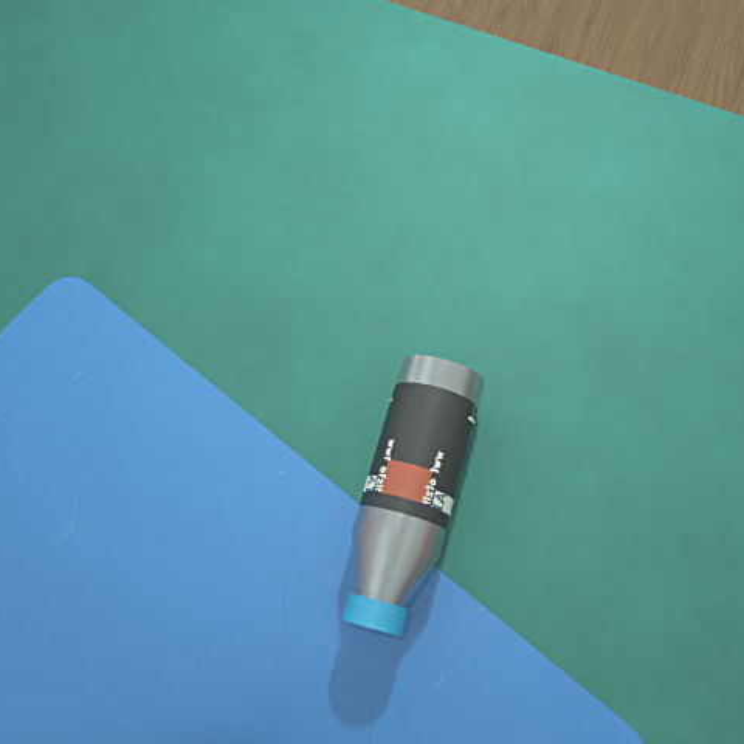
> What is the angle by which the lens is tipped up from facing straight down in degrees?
18
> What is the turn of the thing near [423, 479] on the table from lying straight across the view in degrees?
74
